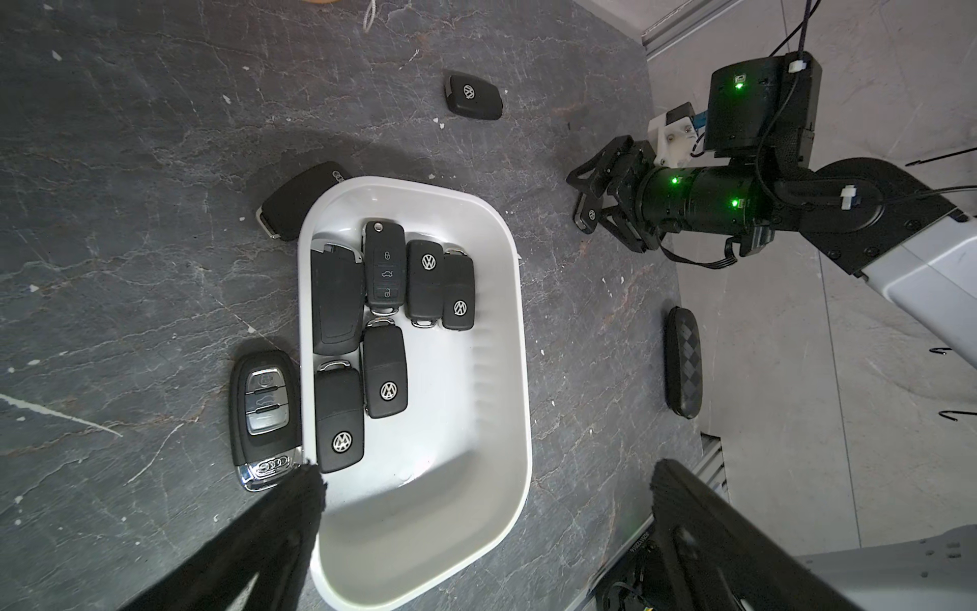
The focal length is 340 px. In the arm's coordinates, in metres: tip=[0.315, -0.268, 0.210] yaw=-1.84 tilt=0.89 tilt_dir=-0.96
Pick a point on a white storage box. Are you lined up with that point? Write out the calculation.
White storage box: pixel (520, 371)
Going straight down, the gripper lands at: (326, 410)
Error right in the image ≈ 0.136 m
Error up in the image ≈ 0.021 m
Image right, in the arm's axes = (cos(yaw), sin(yaw)) = (cos(-1.84), sin(-1.84)) = (-0.266, -0.964)
Image up, in the arm's axes = (-sin(yaw), cos(yaw)) = (0.964, -0.266)
Move = error right * image right + error up * image up = 0.136 * (-0.266, -0.964) + 0.021 * (0.964, -0.266) = (-0.016, -0.137) m
New position = tip + move = (0.315, -0.268) + (-0.016, -0.137) = (0.299, -0.405) m
Distance to move = sqrt((-0.016)^2 + (-0.137)^2) = 0.138 m
Lined up (within 0.02 m)? 0.138 >= 0.02, so no
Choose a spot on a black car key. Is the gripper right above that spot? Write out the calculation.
Black car key: pixel (590, 215)
Going straight down, the gripper lands at: (326, 410)
Error right in the image ≈ 0.304 m
Error up in the image ≈ 0.201 m
Image right, in the arm's axes = (cos(yaw), sin(yaw)) = (cos(-1.84), sin(-1.84)) = (-0.266, -0.964)
Image up, in the arm's axes = (-sin(yaw), cos(yaw)) = (0.964, -0.266)
Move = error right * image right + error up * image up = 0.304 * (-0.266, -0.964) + 0.201 * (0.964, -0.266) = (0.113, -0.347) m
New position = tip + move = (0.315, -0.268) + (0.113, -0.347) = (0.428, -0.615) m
Distance to move = sqrt(0.113^2 + (-0.347)^2) = 0.365 m
Lined up (within 0.02 m)? 0.365 >= 0.02, so no
